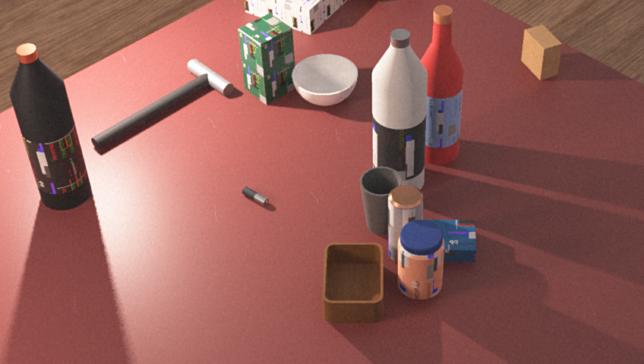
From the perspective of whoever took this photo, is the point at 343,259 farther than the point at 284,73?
No

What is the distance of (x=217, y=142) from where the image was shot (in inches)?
78.78

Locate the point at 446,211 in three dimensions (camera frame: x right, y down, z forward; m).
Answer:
(0.210, 0.050, 1.849)

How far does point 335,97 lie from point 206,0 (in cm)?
183.0

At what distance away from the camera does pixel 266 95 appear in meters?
2.057

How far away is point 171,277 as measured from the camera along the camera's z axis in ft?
5.800

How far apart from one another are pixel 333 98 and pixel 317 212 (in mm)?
259

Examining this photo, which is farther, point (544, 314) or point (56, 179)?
point (56, 179)

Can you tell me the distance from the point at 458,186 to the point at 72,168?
655 millimetres

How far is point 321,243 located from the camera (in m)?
1.808

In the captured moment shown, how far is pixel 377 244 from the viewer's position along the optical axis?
68.34 inches

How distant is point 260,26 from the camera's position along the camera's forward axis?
6.609ft

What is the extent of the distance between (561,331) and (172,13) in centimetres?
234.5

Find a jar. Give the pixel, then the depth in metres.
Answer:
(421, 259), 1.642 metres

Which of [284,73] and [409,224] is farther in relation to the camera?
[284,73]

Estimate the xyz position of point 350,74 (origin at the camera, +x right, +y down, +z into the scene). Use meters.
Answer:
(0.054, -0.203, 2.079)

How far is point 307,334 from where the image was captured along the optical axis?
1672mm

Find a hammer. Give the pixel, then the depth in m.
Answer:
(165,102), 2.055 m

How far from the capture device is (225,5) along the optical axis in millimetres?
2315
